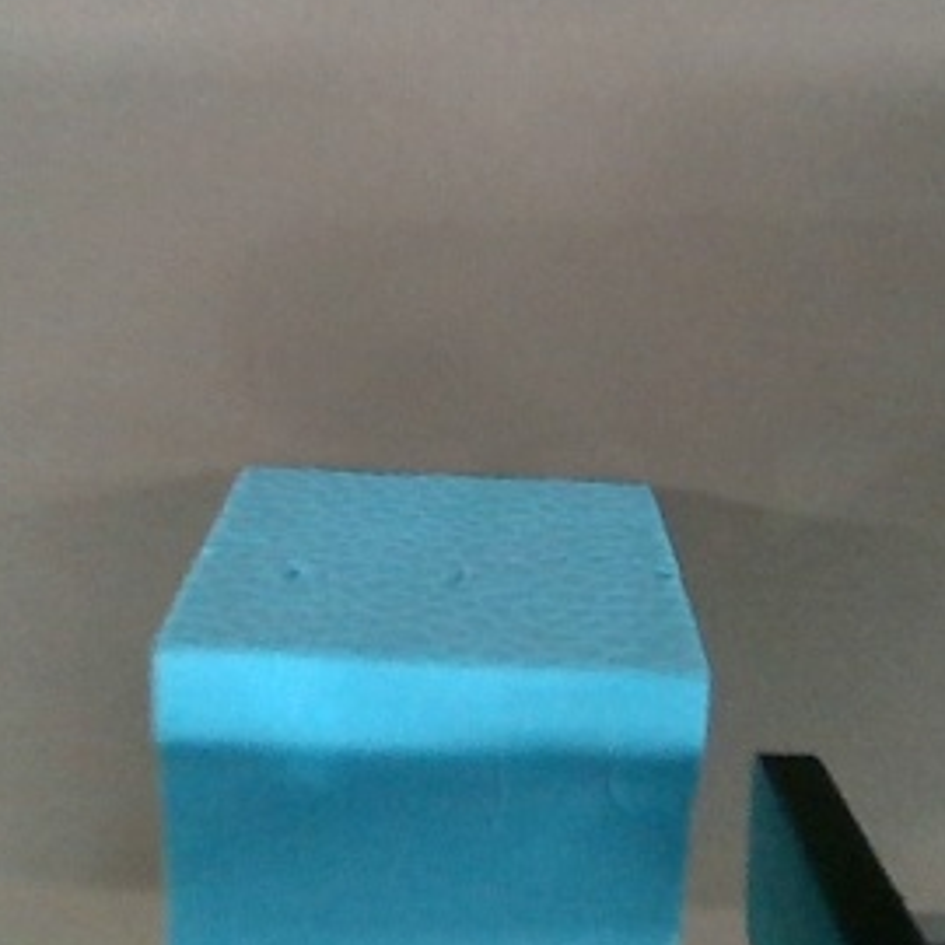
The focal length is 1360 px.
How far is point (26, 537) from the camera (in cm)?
20.6
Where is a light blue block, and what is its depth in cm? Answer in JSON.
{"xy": [428, 785], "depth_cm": 14.2}
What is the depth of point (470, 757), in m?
0.14
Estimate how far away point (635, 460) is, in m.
0.20
